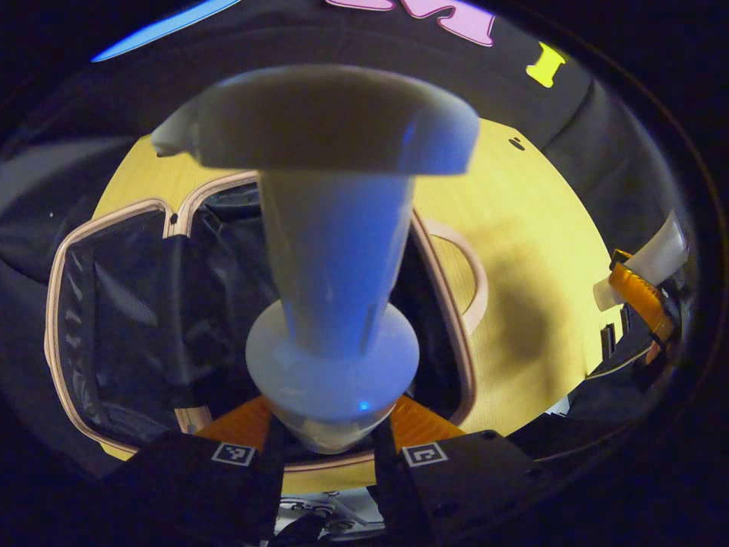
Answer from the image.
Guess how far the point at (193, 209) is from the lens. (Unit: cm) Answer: In this image, the depth of the point at (193, 209) is roughly 20.2 cm.
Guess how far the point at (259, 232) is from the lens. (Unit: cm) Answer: In this image, the depth of the point at (259, 232) is roughly 24.9 cm.
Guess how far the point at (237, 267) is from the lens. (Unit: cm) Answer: In this image, the depth of the point at (237, 267) is roughly 22.8 cm.
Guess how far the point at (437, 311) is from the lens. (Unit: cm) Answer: In this image, the depth of the point at (437, 311) is roughly 19.2 cm.
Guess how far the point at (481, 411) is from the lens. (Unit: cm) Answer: In this image, the depth of the point at (481, 411) is roughly 22.7 cm.
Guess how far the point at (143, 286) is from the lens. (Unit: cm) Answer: In this image, the depth of the point at (143, 286) is roughly 16.6 cm.
